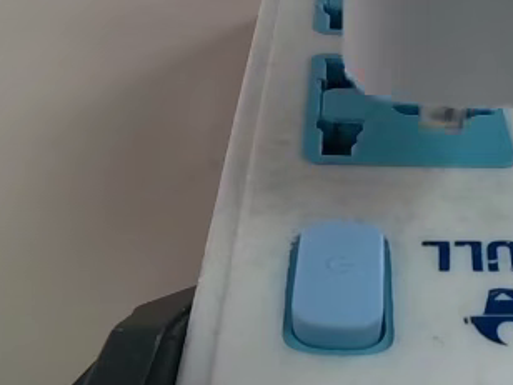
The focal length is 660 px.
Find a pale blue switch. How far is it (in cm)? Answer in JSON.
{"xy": [340, 264], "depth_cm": 7.9}
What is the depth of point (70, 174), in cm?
14.6
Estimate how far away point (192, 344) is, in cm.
7.6
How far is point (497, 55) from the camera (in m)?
0.071
